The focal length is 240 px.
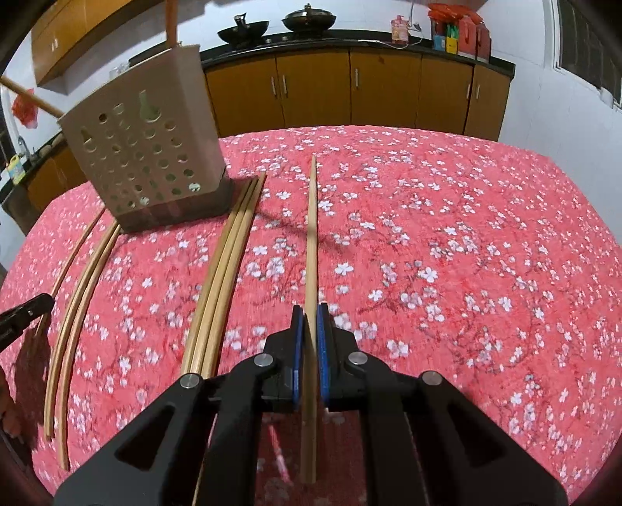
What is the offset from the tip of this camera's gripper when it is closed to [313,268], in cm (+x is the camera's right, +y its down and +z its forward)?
(0.1, -2.6, 2.2)

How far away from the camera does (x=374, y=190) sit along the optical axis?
0.668 feet

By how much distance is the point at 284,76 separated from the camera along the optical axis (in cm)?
99.5

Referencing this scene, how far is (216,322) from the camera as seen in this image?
12.7 cm

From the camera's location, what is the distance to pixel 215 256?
0.162m

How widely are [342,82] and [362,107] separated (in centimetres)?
19.0

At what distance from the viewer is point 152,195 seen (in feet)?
0.566

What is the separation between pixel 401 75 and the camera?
3.233 ft

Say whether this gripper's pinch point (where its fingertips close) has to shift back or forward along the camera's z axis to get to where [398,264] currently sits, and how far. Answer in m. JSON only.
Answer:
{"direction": "forward", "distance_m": 0.020}

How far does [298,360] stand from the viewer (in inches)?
3.17

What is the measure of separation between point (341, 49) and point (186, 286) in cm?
130.9

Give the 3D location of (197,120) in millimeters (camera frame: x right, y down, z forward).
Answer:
(-83, -97, 142)

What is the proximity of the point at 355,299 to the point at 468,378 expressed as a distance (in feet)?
0.270

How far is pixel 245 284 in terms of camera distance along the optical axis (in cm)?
14.9

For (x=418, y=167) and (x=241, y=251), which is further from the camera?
(x=418, y=167)

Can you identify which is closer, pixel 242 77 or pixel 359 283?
pixel 359 283

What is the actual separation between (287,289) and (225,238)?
6.6 centimetres

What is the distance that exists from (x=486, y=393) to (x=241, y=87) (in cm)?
140.1

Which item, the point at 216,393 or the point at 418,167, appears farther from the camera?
the point at 418,167

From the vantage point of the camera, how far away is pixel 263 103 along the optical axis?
3.608 feet

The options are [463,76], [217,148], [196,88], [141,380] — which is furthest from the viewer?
[463,76]

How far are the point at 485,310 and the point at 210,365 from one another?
167 millimetres

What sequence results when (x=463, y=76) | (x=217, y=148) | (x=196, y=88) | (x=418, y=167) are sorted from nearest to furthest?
(x=196, y=88) → (x=217, y=148) → (x=418, y=167) → (x=463, y=76)

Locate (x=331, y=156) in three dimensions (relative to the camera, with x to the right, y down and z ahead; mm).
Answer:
(22, -106, 249)

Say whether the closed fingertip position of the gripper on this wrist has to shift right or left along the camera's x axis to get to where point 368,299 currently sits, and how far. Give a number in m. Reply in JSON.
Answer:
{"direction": "right", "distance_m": 0.033}

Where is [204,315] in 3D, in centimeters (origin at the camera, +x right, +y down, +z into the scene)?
(-6.4, 3.8, 13.1)

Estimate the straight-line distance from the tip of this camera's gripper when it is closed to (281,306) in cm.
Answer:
2.0
